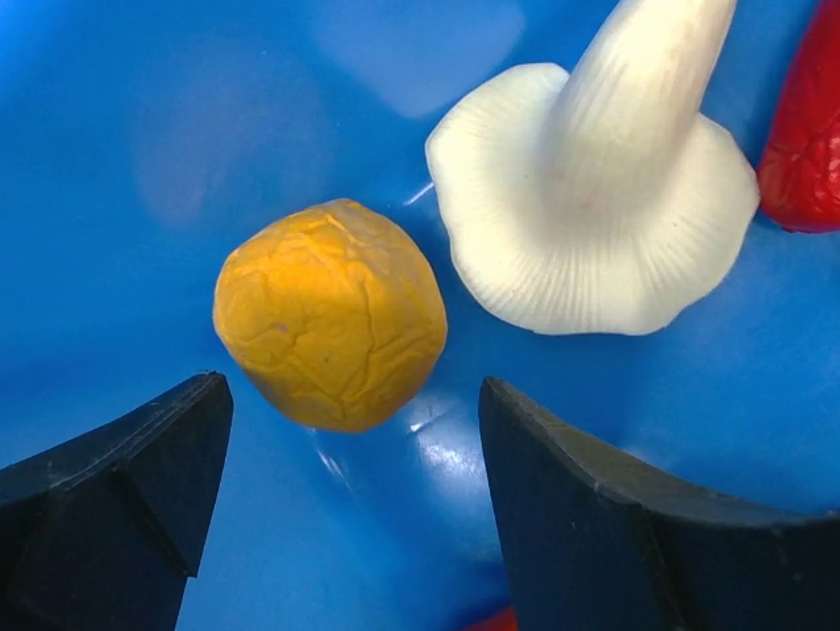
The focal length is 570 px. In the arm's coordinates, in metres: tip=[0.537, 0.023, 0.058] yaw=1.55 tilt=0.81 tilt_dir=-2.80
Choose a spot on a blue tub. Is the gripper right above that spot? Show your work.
Blue tub: at (61, 145)
Spot straight below the gripper: (351, 386)
Offset right in the image ≈ -0.026 m
Offset up in the image ≈ 0.053 m
Image right, in the arm's axes = (cos(yaw), sin(yaw)) = (cos(1.55), sin(1.55)) = (0.021, 1.000)
Image up, in the arm's axes = (-sin(yaw), cos(yaw)) = (-1.000, 0.021)
Move = offset right * image right + offset up * image up = -0.026 * (0.021, 1.000) + 0.053 * (-1.000, 0.021) = (-0.054, -0.025) m
Goal = tip + move = (0.537, 0.023) + (-0.054, -0.025) = (0.483, -0.002) m
Length of the move = sqrt((-0.054)^2 + (-0.025)^2) = 0.060 m
Lined up (within 0.02 m)? 0.060 >= 0.02, so no
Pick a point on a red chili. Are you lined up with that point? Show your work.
Red chili: at (836, 164)
Spot straight below the gripper: (351, 386)
Offset right in the image ≈ 0.105 m
Offset up in the image ≈ 0.054 m
Image right, in the arm's axes = (cos(yaw), sin(yaw)) = (cos(1.55), sin(1.55)) = (0.021, 1.000)
Image up, in the arm's axes = (-sin(yaw), cos(yaw)) = (-1.000, 0.021)
Move = offset right * image right + offset up * image up = 0.105 * (0.021, 1.000) + 0.054 * (-1.000, 0.021) = (-0.052, 0.106) m
Goal = tip + move = (0.537, 0.023) + (-0.052, 0.106) = (0.485, 0.129) m
Length of the move = sqrt((-0.052)^2 + 0.106^2) = 0.118 m
Lined up (within 0.02 m)? 0.118 >= 0.02, so no
